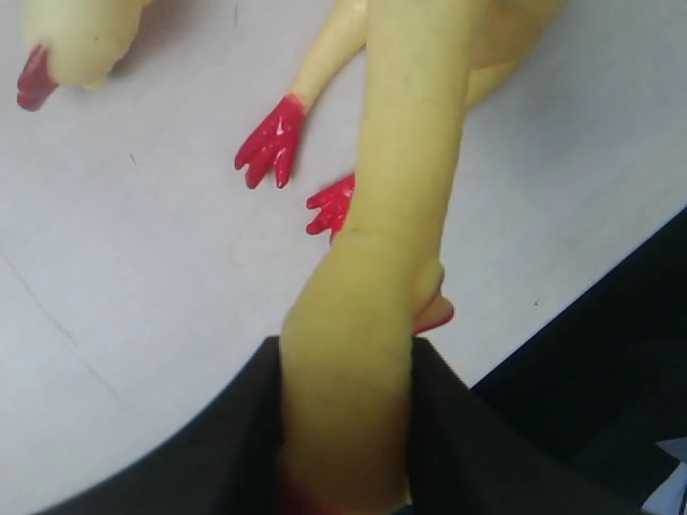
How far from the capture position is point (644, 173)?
30.4 cm

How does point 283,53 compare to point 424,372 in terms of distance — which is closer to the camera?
point 424,372

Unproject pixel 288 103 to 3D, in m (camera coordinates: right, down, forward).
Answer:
(-0.026, -0.061, 0.250)

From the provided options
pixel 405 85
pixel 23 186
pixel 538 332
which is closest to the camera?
pixel 405 85

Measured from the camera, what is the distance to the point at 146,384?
10.40 inches

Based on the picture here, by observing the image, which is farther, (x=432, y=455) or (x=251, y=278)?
(x=251, y=278)

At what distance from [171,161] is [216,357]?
0.330 ft

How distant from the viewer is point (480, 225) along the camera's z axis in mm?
289

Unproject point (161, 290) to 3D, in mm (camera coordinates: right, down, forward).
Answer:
(-89, 28, 260)

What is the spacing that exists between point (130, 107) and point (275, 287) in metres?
0.110

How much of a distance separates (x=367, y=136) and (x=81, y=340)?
0.208 meters

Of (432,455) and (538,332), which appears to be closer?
(432,455)

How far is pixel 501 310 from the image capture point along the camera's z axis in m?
0.296

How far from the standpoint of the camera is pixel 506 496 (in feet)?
0.204

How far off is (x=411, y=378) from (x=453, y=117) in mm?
53

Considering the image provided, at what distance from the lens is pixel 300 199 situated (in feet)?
0.880

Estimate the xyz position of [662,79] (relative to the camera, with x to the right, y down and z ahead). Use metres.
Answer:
(0.180, -0.086, 0.300)

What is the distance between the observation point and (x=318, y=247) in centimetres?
27.3

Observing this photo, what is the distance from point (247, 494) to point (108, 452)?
232 mm

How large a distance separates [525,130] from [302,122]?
0.402ft

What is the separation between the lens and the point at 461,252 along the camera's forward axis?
0.288 m

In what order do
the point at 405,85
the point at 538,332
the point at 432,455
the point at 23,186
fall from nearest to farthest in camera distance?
the point at 432,455 → the point at 405,85 → the point at 23,186 → the point at 538,332

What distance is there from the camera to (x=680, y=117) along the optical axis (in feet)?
0.999
